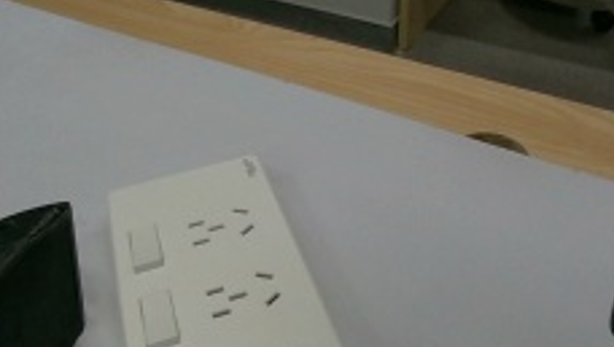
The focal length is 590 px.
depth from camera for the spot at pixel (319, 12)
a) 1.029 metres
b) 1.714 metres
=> b
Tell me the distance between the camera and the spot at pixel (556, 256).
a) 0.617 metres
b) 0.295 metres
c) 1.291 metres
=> b
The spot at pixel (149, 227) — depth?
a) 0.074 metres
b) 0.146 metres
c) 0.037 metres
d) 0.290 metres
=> d
